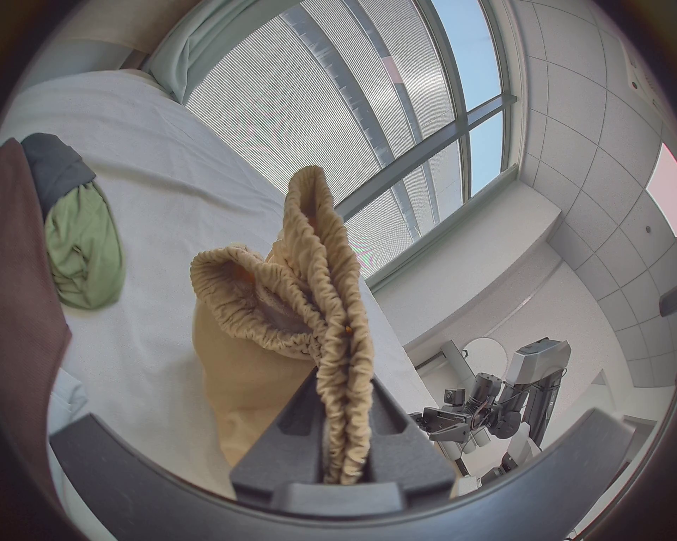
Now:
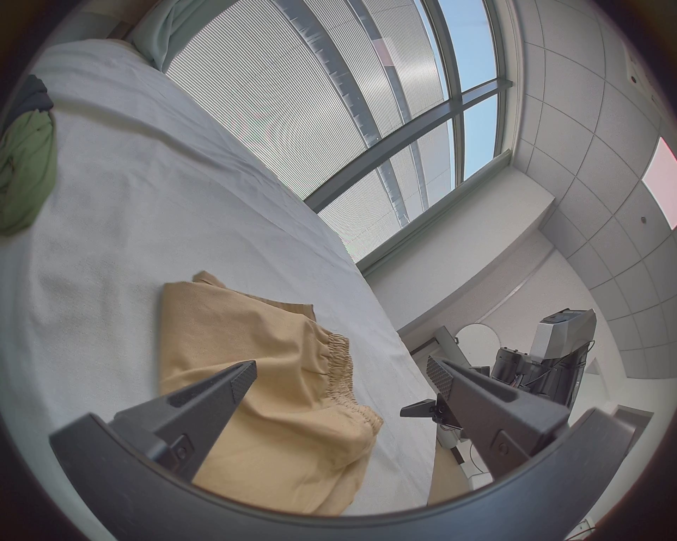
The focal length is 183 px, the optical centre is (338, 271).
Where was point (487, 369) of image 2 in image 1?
[462, 391]
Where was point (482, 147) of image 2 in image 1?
[488, 162]
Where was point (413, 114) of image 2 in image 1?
[423, 133]
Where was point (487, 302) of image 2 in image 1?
[496, 315]
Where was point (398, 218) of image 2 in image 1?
[409, 229]
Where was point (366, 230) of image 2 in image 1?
[377, 246]
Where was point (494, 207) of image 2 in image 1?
[503, 222]
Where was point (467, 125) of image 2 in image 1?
[473, 142]
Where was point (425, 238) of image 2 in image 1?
[434, 253]
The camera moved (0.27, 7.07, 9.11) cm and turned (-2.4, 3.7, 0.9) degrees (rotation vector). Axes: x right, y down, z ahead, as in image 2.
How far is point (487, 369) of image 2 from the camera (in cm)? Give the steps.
Match in image 1: (462, 391)
Lens distortion: too large to triangulate
Estimated depth ≈ 20.3 cm
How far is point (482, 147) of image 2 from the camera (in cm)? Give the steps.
Match in image 1: (488, 162)
Lens distortion: too large to triangulate
Estimated depth ≈ 159.0 cm
